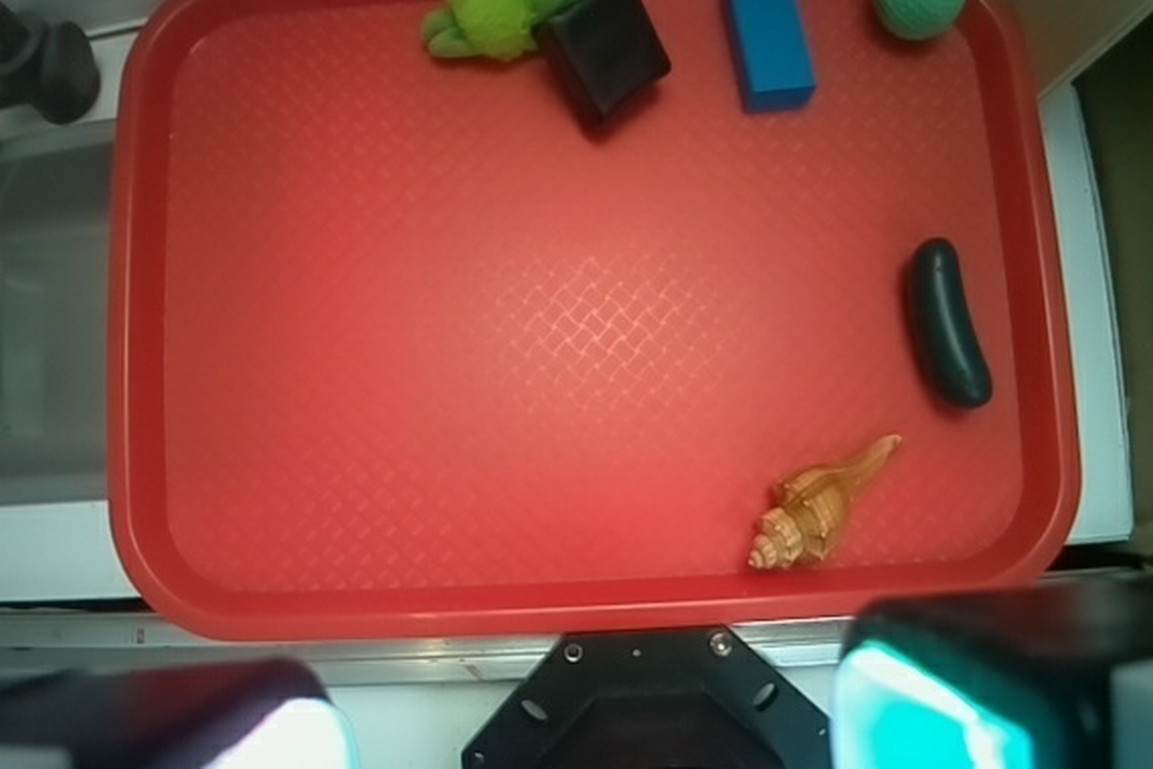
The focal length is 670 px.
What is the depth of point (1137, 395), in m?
0.290
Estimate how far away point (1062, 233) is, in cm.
29.6
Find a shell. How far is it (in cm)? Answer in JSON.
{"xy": [820, 508], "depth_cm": 26.0}
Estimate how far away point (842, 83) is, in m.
0.295
